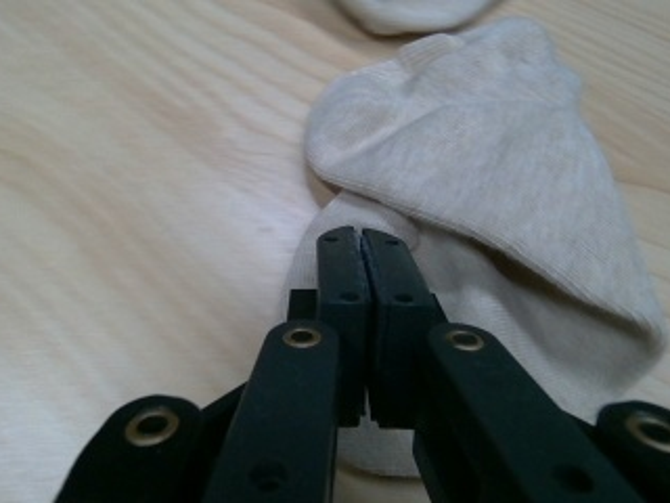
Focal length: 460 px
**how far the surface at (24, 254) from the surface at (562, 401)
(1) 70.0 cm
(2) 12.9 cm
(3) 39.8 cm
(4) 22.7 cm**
2

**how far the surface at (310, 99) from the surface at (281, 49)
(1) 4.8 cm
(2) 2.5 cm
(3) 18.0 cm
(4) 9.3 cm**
2

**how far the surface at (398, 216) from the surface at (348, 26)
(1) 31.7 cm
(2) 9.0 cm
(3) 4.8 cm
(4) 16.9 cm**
2

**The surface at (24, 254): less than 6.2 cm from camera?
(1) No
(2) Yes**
1

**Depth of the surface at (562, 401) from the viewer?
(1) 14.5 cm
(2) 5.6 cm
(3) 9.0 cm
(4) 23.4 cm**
3

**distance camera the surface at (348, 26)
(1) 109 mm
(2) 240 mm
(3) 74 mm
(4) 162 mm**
4

